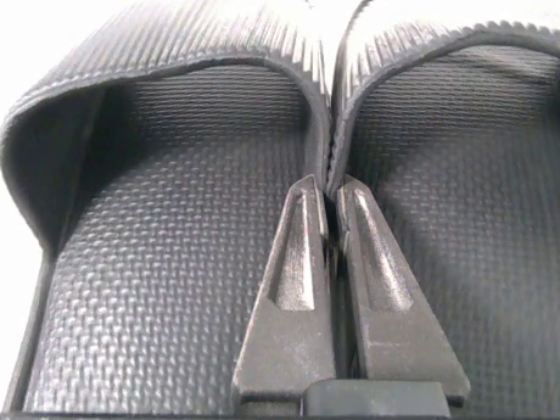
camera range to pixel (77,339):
0.116 m.
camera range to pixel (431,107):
0.142 m.
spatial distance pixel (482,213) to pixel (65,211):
0.136 m.
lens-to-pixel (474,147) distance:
0.135 m.
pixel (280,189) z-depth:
0.134 m.
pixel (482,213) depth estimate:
0.128 m.
